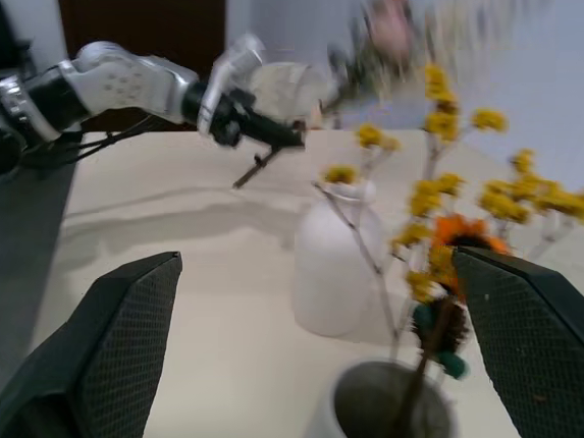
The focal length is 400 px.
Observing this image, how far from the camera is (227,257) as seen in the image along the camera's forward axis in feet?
1.46

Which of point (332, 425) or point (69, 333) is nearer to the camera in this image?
point (69, 333)

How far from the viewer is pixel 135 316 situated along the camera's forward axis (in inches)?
2.83

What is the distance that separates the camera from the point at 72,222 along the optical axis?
1.585 ft

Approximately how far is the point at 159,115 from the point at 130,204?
146mm

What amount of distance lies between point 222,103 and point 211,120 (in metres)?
0.02

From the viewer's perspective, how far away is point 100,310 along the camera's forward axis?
67mm

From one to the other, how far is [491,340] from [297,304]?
11.41 inches

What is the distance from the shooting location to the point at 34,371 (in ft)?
0.19

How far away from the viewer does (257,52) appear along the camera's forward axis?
1.370ft

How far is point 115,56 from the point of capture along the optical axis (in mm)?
389

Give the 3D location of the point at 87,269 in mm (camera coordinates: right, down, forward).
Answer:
(-213, 52, 412)

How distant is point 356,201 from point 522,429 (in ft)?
0.87

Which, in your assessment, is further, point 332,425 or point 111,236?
point 111,236

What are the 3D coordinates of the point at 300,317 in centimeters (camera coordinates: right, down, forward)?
(0.7, 9.0, 36.4)

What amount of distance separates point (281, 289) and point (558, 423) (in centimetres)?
34.7

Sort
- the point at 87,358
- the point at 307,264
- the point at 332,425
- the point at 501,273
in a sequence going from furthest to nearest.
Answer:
the point at 307,264, the point at 332,425, the point at 501,273, the point at 87,358

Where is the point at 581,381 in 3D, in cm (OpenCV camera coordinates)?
(4.5, 2.5, 6.1)

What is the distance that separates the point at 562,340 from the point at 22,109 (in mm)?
439

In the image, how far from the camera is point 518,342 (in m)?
0.07

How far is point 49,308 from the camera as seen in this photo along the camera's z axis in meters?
0.36

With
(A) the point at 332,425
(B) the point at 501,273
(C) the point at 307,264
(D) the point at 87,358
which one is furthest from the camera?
(C) the point at 307,264

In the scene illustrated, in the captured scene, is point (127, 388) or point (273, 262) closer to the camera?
point (127, 388)
